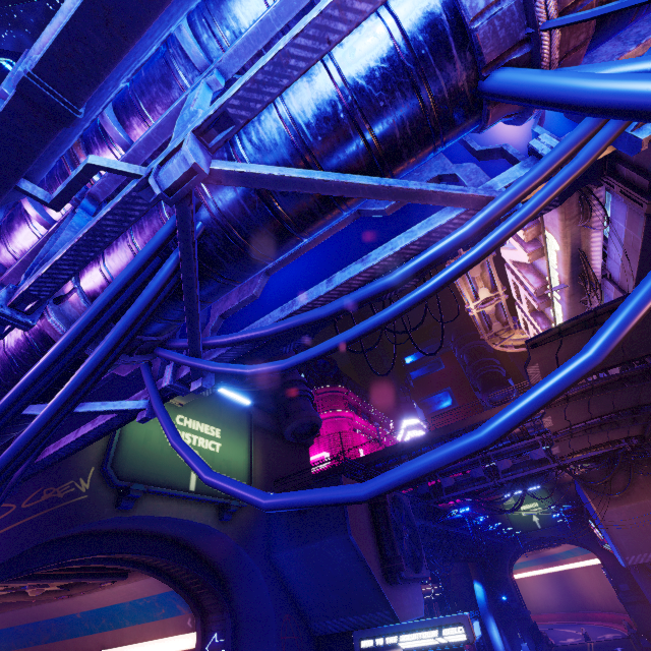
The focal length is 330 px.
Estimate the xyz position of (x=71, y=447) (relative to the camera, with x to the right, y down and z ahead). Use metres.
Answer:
(-4.25, 2.04, 5.46)

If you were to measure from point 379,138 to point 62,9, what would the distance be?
3.93m

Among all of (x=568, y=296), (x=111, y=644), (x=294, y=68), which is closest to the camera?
(x=294, y=68)

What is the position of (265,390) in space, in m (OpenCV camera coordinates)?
(-4.16, 4.51, 22.73)

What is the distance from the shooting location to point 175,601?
1844cm

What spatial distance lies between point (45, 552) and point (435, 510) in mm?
22110

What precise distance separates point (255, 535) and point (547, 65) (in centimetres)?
2014

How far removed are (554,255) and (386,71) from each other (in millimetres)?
13458

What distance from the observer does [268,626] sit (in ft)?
51.4

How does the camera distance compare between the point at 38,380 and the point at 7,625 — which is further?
the point at 7,625

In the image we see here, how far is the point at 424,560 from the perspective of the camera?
1852 centimetres

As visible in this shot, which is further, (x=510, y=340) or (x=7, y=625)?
(x=510, y=340)

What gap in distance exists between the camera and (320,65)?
255cm

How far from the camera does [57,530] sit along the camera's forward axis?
34.4ft

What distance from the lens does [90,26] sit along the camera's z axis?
5.64 ft

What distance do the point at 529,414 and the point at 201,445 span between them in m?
16.7

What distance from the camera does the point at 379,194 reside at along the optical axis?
2.65 m

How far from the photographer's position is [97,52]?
5.92ft

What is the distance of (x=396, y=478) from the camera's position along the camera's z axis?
6.89 feet

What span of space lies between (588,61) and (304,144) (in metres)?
3.08

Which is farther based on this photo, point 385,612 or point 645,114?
point 385,612

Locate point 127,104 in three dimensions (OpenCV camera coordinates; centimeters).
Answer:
(-274, -307, 451)

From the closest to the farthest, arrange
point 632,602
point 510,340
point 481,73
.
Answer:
point 481,73 → point 510,340 → point 632,602
